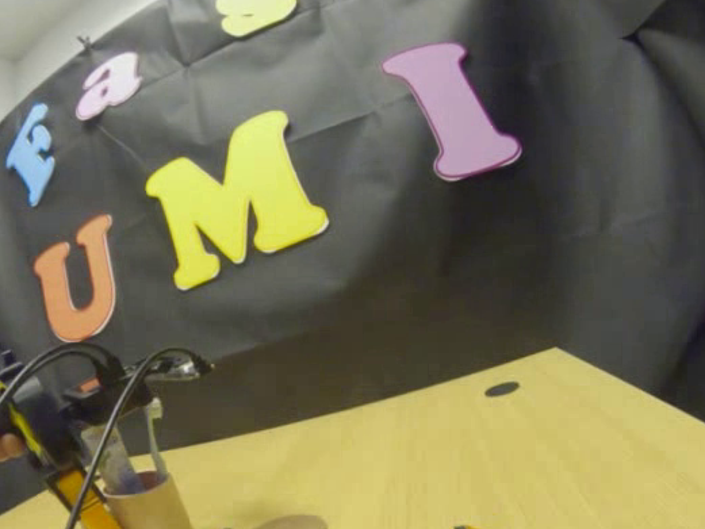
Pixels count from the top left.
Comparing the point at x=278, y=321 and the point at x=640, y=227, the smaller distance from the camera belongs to the point at x=640, y=227.
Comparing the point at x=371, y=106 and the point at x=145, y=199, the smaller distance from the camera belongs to the point at x=371, y=106.
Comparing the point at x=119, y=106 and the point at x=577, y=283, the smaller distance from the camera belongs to the point at x=577, y=283.
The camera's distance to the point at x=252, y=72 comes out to 88 centimetres.
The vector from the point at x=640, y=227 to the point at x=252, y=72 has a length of 85 centimetres.
